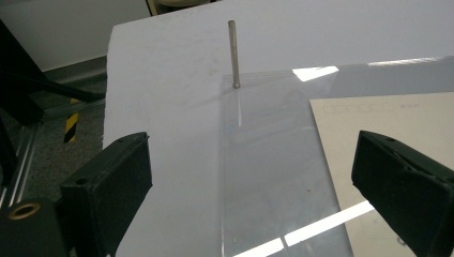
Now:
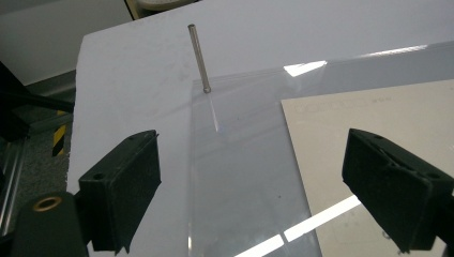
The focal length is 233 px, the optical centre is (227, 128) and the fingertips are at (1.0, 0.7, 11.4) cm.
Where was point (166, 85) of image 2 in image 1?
[196, 78]
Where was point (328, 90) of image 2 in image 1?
[355, 93]
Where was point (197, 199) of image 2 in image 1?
[228, 188]
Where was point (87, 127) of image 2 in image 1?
[118, 114]
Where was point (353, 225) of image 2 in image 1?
[382, 222]
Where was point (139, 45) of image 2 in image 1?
[168, 38]
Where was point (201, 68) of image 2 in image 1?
[234, 63]
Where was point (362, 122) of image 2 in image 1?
[390, 126]
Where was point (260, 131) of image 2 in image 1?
[289, 128]
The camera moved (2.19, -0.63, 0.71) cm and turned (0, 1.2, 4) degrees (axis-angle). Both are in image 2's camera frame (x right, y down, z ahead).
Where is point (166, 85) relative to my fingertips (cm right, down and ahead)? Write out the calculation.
Same point in image 1: (196, 78)
Lens distortion: small
With the camera's turn undone = (196, 78) rotated by (0, -1.2, -4) degrees = (188, 80)
Disparity in x = 188 - 166 = 22 px
Pixels from centre = 188 - 227 = -39 px
Depth = (focal length * move right - pixels from centre * move ahead) / disparity = (233 * 2.19 - (-39) * 0.71) / 22 = (510.27 - (-27.69)) / 22 = 537.96 / 22 = 24.5 cm
Right of the camera = (x - centre x) * depth / focal length = (166 - 227) * 24.5 / 233 = -6.4 cm
Down from the camera = (y - centre y) * depth / focal length = (85 - 128) * 24.5 / 233 = -4.5 cm
From the fingertips = (right, down, depth) - fingertips = (-6.4, -4.5, 24.5) - (1.0, 0.7, 11.4) = (-7.4, -5.2, 13.1) cm
Is that point where the fingertips would close? no
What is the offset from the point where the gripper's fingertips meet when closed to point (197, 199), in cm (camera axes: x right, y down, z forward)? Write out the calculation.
Same point in image 1: (228, 188)
Lens distortion: small
With the camera's turn undone = (228, 188) rotated by (0, -1.2, -4) degrees = (227, 188)
Disparity in x = 227 - 197 = 30 px
Pixels from centre = 227 - 227 = 0 px
Depth = (focal length * move right - pixels from centre * move ahead) / disparity = (233 * 2.19 - 0 * 0.71) / 30 = (510.27 - 0) / 30 = 510.27 / 30 = 17.0 cm
Right of the camera = (x - centre x) * depth / focal length = (197 - 227) * 17.0 / 233 = -2.2 cm
Down from the camera = (y - centre y) * depth / focal length = (199 - 128) * 17.0 / 233 = 5.2 cm
From the fingertips = (right, down, depth) - fingertips = (-2.2, 5.2, 17.0) - (1.0, 0.7, 11.4) = (-3.2, 4.5, 5.6) cm
Is that point where the fingertips would close? no
